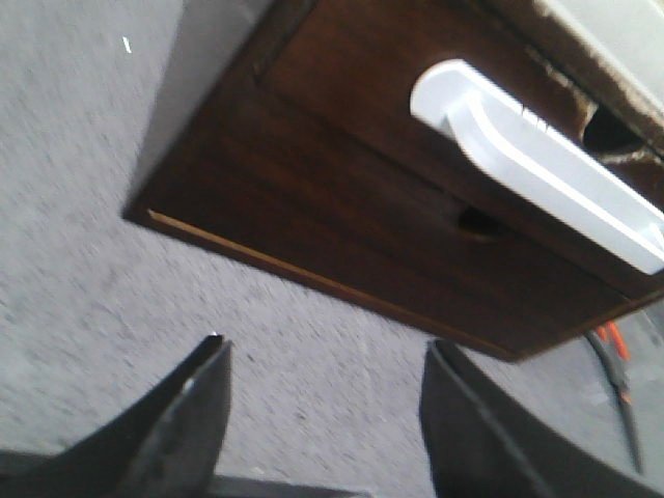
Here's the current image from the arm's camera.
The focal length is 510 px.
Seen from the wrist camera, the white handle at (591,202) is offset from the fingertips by 12.6 centimetres to the right.
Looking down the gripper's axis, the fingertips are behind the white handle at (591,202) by 13.6 centimetres.
